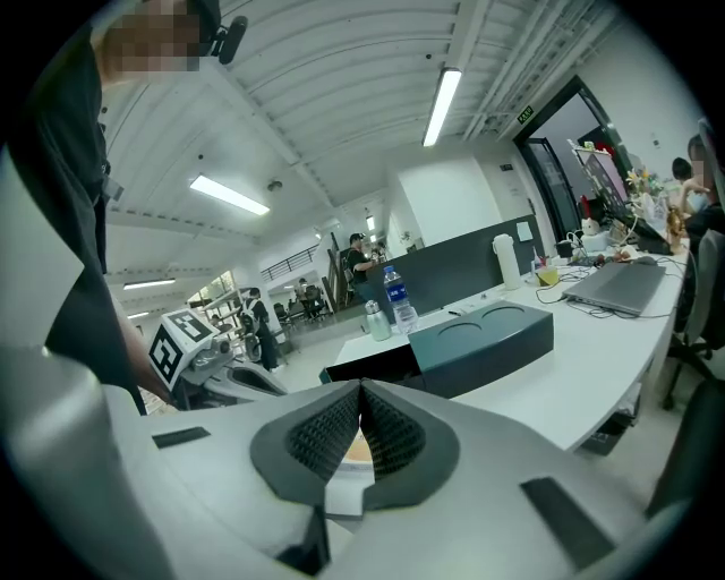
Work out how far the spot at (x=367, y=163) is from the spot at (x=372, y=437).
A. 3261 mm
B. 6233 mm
A

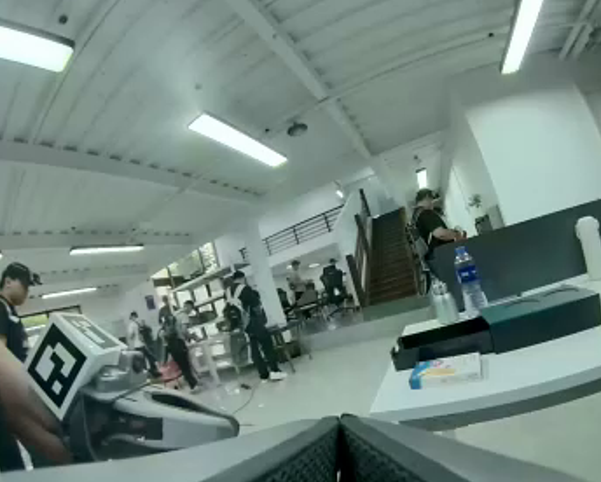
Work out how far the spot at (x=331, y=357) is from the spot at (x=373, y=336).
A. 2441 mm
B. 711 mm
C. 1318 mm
B

